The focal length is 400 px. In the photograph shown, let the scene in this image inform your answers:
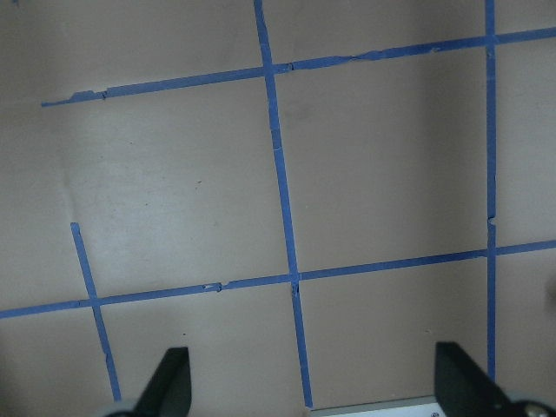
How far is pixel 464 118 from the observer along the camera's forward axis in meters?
0.448

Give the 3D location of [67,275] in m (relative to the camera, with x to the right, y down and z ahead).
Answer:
(-0.261, 0.085, 0.484)

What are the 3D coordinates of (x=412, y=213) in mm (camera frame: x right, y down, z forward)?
(152, 9, 473)

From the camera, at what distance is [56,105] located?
43.7cm

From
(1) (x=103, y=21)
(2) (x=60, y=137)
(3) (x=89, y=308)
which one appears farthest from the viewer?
(3) (x=89, y=308)

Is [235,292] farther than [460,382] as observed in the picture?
Yes

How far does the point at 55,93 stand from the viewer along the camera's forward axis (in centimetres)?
43.4

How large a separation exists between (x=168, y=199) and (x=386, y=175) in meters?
0.252

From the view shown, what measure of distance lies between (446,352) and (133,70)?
41.3 cm

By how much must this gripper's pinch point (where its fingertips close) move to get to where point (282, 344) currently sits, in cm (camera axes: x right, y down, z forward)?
(-1.1, 11.7, 35.3)

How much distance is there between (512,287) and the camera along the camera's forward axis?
49.8 cm

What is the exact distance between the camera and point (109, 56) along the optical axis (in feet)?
1.396

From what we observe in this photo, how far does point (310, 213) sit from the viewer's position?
18.54 inches

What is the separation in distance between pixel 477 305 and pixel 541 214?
5.29 inches

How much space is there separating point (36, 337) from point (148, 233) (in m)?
0.206

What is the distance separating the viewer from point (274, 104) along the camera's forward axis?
1.445 ft

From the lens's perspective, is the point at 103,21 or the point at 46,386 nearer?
the point at 103,21

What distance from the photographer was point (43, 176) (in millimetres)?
455

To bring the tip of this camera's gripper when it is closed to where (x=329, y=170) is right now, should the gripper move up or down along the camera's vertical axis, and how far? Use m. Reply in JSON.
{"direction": "up", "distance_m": 0.100}

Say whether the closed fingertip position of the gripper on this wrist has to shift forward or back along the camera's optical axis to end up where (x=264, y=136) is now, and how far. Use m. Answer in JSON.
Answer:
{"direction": "forward", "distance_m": 0.289}

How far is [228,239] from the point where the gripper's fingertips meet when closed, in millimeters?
327

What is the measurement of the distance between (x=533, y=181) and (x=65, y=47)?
54.1 cm

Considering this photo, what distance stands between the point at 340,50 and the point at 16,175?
387 mm

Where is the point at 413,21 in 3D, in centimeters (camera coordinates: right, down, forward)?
(13.8, -19.4, 42.2)

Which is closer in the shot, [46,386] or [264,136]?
[264,136]

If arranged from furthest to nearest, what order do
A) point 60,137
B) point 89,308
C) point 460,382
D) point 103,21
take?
point 89,308, point 60,137, point 103,21, point 460,382

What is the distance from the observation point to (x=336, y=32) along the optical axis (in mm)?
424
